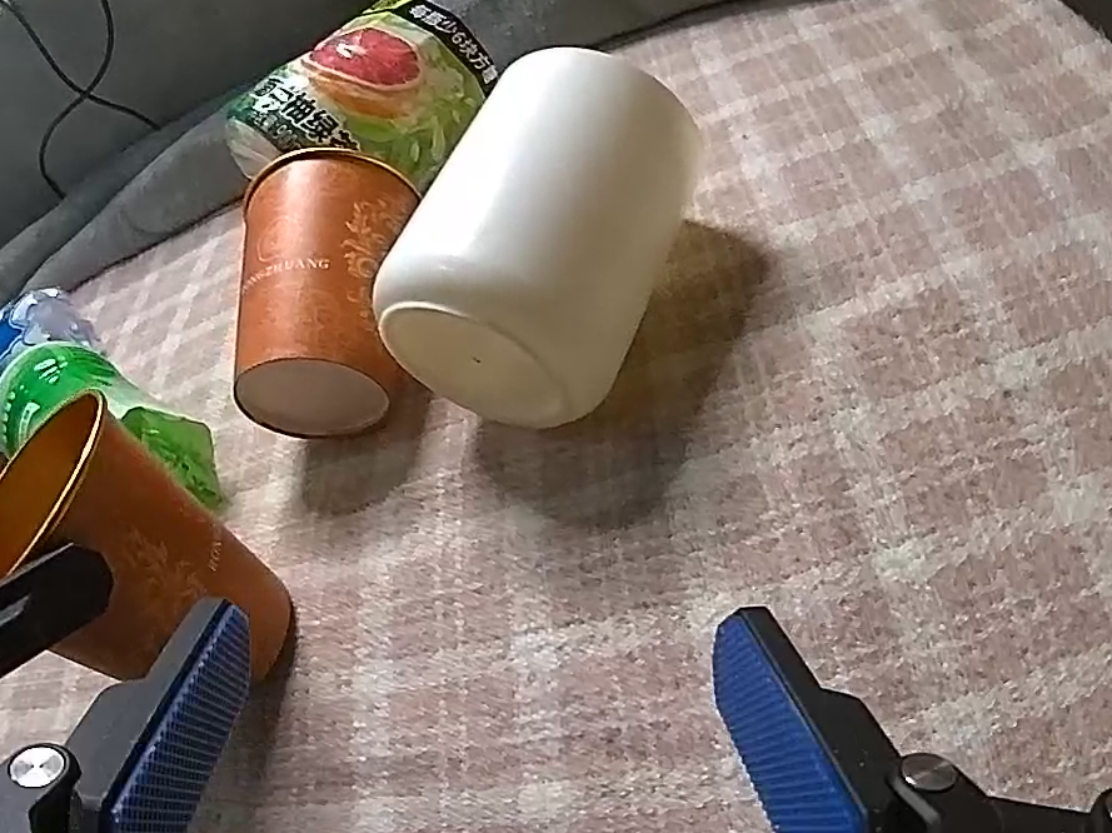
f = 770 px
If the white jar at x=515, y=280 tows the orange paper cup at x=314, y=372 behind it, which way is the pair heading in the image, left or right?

right

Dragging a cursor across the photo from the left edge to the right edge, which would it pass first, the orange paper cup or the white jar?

the orange paper cup

